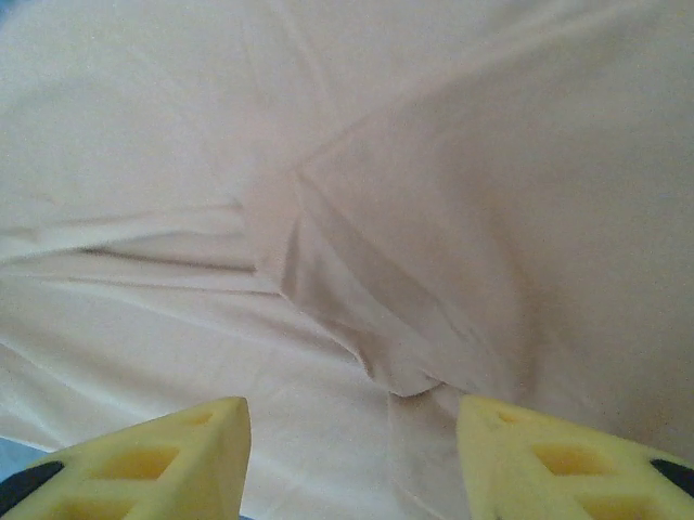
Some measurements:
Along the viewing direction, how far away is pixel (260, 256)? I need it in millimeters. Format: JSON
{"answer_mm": 151}

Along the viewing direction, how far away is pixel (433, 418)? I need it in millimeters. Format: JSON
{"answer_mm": 137}

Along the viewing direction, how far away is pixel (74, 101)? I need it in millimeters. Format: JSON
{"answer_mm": 174}

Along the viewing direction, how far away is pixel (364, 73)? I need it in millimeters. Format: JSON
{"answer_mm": 121}

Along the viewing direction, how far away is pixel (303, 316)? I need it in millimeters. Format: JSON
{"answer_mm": 150}

